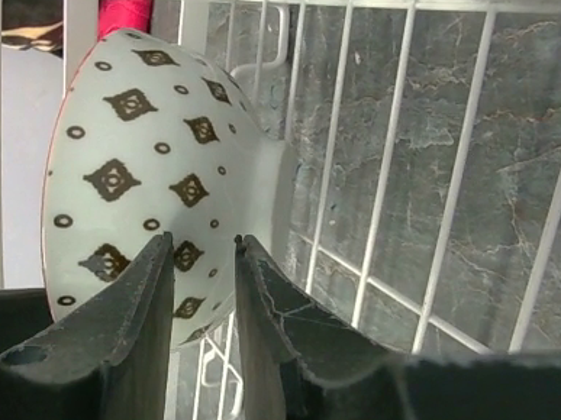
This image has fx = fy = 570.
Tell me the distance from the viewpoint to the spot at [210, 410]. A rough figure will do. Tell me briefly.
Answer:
It's 40 cm away.
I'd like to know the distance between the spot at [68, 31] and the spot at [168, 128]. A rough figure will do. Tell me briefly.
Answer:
Around 11 cm, point to point.
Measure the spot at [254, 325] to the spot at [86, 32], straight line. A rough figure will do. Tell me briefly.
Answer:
Straight line: 19 cm.
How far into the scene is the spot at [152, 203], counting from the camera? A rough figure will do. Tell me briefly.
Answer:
Close to 15 cm.
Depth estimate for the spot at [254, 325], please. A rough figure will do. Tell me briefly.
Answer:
Its depth is about 9 cm.
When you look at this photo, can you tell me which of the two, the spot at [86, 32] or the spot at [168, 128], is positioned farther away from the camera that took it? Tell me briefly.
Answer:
The spot at [86, 32], I'd say.
